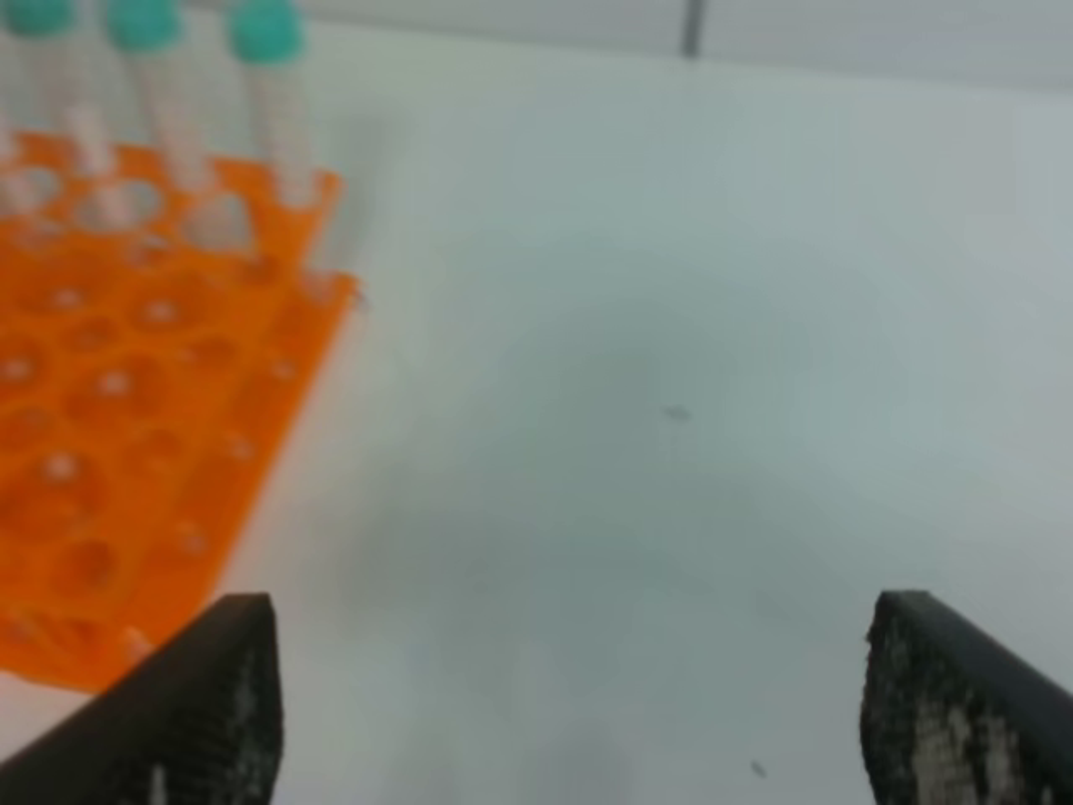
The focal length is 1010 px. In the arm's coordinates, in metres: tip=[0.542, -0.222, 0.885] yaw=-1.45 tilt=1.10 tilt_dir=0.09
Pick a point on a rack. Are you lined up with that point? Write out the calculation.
Rack: pixel (101, 451)
Spot straight below the gripper: below the picture
Offset right in the picture: about -0.114 m
Offset up in the picture: about 0.116 m
Picture right, in the arm's axes = (cos(yaw), sin(yaw)) = (cos(-1.45), sin(-1.45)) = (0.121, -0.993)
Picture up, in the arm's axes = (-sin(yaw), cos(yaw)) = (0.993, 0.121)
Move = offset right * picture right + offset up * picture up = -0.114 * (0.121, -0.993) + 0.116 * (0.993, 0.121) = (0.101, 0.127) m
Target = tip + move = (0.542, -0.222) + (0.101, 0.127) = (0.643, -0.095) m
Length of the move = sqrt(0.101^2 + 0.127^2) = 0.162 m
Lined up (within 0.02 m)? 0.162 >= 0.02, so no
